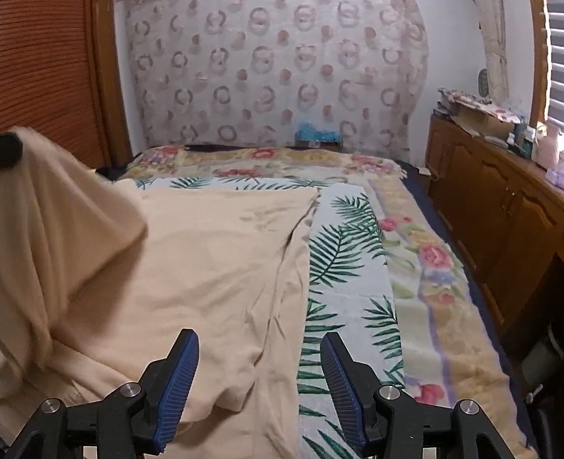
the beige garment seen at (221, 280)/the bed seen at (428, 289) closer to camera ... beige garment
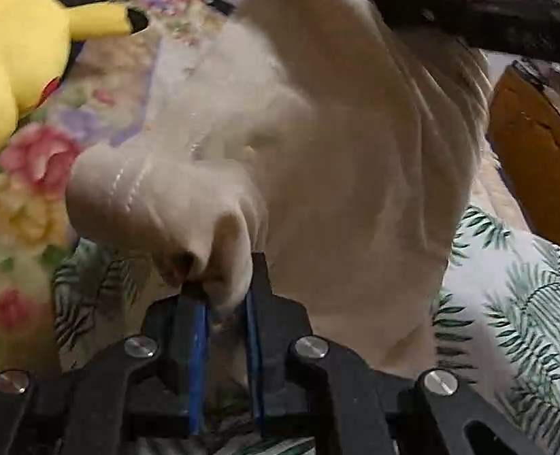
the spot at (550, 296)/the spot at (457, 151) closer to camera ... spot at (457, 151)
